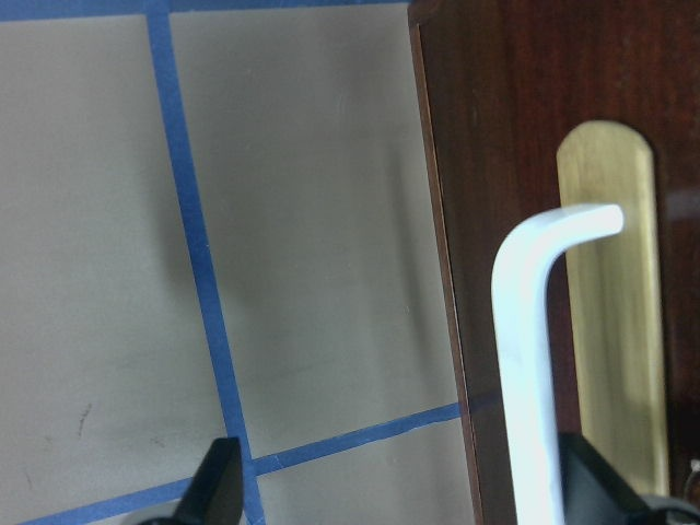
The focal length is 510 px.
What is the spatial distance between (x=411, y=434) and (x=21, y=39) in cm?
28.3

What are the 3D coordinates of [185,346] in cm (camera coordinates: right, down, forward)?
(-8.6, 4.2, 26.0)

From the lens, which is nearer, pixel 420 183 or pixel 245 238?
pixel 245 238

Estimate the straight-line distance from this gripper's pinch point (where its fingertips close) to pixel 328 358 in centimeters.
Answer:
12.6

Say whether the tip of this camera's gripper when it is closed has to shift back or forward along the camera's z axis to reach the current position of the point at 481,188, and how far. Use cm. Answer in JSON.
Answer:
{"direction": "forward", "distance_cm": 7.5}

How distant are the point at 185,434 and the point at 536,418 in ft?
0.633

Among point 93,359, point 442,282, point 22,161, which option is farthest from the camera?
point 442,282

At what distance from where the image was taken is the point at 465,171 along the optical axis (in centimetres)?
24.5

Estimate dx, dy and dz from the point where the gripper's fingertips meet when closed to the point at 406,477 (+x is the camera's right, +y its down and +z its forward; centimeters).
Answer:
(2.0, 7.2, 14.8)

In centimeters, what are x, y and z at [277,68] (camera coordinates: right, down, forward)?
(-3.8, -9.9, 25.5)

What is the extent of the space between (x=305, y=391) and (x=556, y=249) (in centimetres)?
17.8

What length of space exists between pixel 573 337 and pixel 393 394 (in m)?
0.144

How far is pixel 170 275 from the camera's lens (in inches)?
9.97

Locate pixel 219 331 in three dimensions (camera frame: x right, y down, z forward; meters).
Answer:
(-0.070, 0.035, 0.264)

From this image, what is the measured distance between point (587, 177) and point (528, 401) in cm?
7.2

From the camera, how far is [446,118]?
25.2 centimetres

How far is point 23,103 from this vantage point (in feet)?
0.739

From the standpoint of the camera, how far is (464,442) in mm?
315

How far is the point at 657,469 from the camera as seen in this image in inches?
5.95

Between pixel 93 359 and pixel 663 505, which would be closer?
pixel 663 505

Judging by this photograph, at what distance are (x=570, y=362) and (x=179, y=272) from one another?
183 millimetres

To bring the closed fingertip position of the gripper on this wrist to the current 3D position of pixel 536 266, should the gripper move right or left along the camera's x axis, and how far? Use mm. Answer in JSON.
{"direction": "right", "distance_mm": 39}

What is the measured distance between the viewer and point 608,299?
0.157 m

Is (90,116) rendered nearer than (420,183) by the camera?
Yes

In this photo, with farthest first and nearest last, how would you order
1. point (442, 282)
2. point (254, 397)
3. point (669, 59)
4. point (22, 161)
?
point (442, 282)
point (254, 397)
point (22, 161)
point (669, 59)

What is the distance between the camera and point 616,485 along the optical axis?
0.114 meters

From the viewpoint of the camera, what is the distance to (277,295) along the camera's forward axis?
27.0 cm
